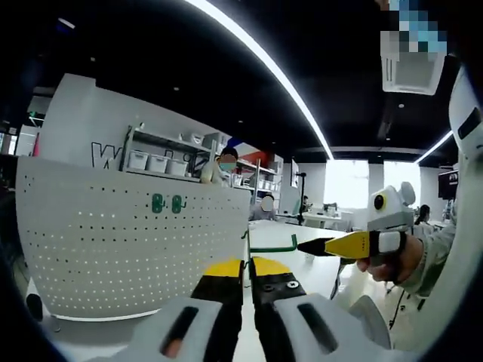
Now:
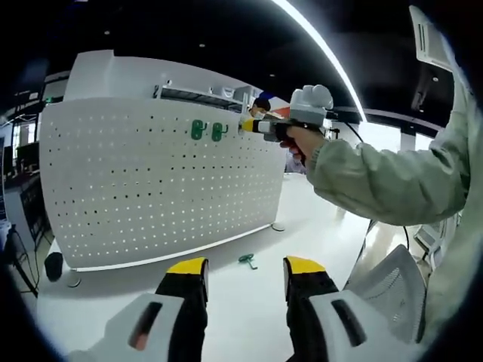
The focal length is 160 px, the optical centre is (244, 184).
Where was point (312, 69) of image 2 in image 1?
[279, 113]
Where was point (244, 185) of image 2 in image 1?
[206, 250]
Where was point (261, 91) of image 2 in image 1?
[229, 137]
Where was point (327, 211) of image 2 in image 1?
[294, 259]
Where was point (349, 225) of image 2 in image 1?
[317, 270]
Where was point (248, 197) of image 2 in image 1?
[211, 260]
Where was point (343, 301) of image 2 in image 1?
on the gripper
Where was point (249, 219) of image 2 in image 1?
hidden
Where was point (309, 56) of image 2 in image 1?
[277, 100]
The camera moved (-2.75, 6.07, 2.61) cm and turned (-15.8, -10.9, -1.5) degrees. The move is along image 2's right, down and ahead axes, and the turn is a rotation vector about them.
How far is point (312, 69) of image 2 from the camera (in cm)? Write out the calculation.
Match in image 1: (279, 113)
Lens distortion: too large to triangulate
Depth by eye: about 247.1 cm
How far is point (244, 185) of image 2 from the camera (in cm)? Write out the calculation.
Match in image 1: (206, 250)
Lens distortion: too large to triangulate
Depth by eye: about 45.9 cm
